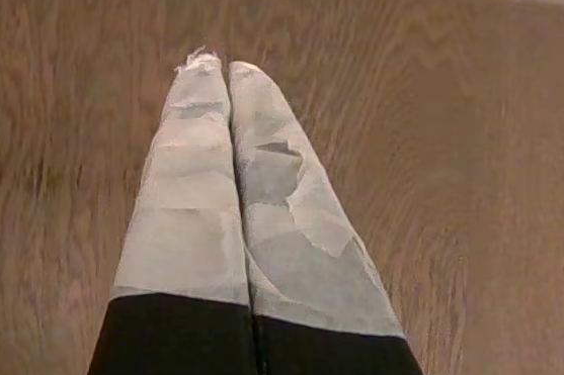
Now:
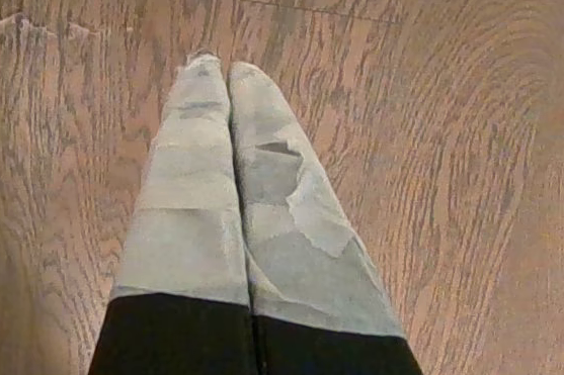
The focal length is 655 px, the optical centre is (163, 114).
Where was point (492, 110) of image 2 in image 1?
[427, 244]
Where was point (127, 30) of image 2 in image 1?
[125, 181]
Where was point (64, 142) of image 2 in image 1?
[71, 275]
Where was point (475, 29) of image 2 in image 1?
[402, 178]
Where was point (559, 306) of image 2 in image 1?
out of view
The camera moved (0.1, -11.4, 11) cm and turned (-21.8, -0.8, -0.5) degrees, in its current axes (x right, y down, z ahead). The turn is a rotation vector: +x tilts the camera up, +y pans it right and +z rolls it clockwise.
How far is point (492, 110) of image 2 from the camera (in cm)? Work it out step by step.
Match in image 1: (427, 244)
Lens distortion: small
With the camera's turn undone = (427, 244) rotated by (21.8, 0.8, 0.5) degrees = (437, -6)
Parallax in y = -6 - 110 = -116 px
Pixels from centre = -6 - 114 = -120 px
Depth = (focal length * move down - pixels from centre * move ahead) / parallax = (655 * (-11.4) - (-120) * 11) / (-116) = (-7467 - (-1320)) / (-116) = -6147 / (-116) = 53.0 cm
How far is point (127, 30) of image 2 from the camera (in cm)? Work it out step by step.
Match in image 1: (125, 181)
Lens distortion: small
With the camera's turn undone = (125, 181) rotated by (21.8, 0.8, 0.5) degrees = (134, -74)
Parallax in y = -74 - 30 = -104 px
Pixels from centre = -74 - 114 = -188 px
Depth = (focal length * move down - pixels from centre * move ahead) / parallax = (655 * (-11.4) - (-188) * 11) / (-104) = (-7467 - (-2068)) / (-104) = -5399 / (-104) = 51.9 cm
